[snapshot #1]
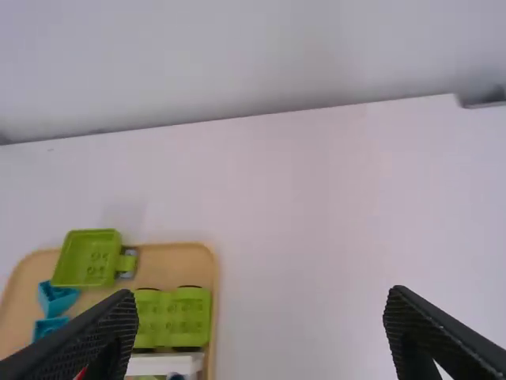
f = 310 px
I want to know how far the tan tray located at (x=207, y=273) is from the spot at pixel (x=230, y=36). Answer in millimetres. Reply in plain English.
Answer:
roughly 282 mm
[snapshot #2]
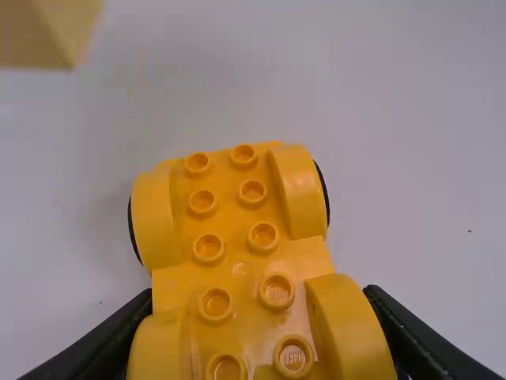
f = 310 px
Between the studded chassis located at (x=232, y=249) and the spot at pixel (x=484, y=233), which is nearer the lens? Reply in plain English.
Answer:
It looks like the studded chassis located at (x=232, y=249) is nearer.
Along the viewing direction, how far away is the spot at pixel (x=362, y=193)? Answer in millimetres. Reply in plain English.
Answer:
I'd say 129 mm.
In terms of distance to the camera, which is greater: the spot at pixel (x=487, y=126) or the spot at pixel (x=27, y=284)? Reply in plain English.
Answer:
The spot at pixel (x=487, y=126).
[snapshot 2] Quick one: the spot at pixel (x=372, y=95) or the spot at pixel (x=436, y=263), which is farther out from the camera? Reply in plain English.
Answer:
the spot at pixel (x=372, y=95)
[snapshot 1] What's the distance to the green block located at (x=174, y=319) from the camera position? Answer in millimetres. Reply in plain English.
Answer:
Somewhere near 313 mm.
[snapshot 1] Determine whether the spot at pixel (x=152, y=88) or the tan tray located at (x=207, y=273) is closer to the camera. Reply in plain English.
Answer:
The tan tray located at (x=207, y=273).
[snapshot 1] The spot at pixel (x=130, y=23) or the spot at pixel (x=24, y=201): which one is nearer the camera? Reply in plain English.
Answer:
The spot at pixel (x=130, y=23), I think.
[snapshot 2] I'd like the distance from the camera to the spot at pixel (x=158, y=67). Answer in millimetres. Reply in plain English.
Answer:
About 174 mm.
